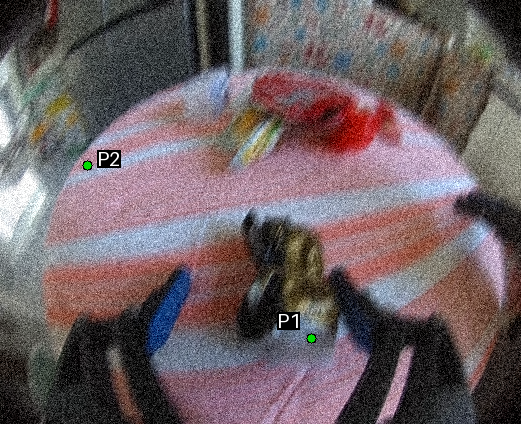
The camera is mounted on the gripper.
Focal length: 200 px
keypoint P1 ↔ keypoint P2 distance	27.8 cm
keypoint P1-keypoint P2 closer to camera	keypoint P1
